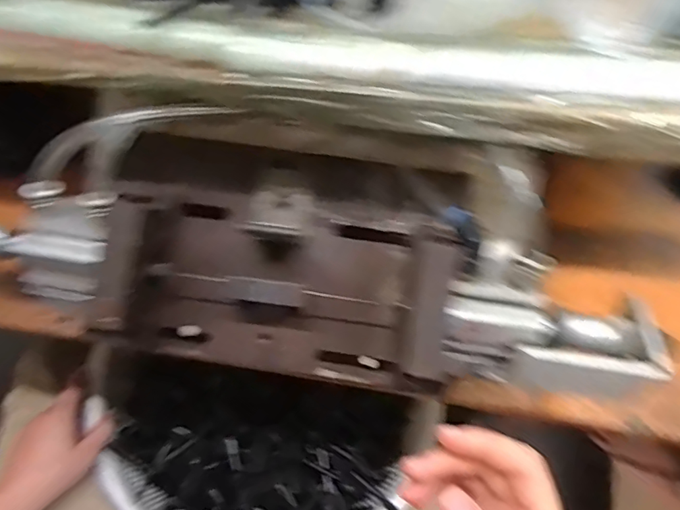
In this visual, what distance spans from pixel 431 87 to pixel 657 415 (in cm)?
27.5

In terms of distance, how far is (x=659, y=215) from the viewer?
1.339 ft

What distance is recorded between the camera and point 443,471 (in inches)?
10.32

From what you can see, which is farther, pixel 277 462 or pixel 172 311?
pixel 277 462

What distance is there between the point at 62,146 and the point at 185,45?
0.280ft

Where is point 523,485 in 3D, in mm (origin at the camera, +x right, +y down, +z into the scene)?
(88, 111, 253)

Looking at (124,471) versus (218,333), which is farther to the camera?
(124,471)

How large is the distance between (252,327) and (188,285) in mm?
50

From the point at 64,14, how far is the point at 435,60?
7.50 inches

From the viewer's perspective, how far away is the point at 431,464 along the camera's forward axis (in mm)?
262

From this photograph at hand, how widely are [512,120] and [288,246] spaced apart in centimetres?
15.6

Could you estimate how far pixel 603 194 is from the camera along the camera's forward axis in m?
0.41

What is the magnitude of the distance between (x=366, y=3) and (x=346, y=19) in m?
0.02

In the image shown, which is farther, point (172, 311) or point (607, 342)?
point (172, 311)

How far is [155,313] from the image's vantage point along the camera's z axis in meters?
0.34

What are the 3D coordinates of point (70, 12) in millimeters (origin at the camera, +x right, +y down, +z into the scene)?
(-137, -123, 255)

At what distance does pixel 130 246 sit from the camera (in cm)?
27.3

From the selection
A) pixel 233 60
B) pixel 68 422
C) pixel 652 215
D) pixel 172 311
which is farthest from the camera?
pixel 68 422

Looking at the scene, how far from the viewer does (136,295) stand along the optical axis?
0.32 metres

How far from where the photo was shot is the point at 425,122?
28.0 centimetres

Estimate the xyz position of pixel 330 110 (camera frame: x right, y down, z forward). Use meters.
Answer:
(-0.005, -0.076, 0.273)

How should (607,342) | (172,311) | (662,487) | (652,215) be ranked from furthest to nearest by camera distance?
(662,487)
(652,215)
(172,311)
(607,342)

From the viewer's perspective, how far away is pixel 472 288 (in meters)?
0.29
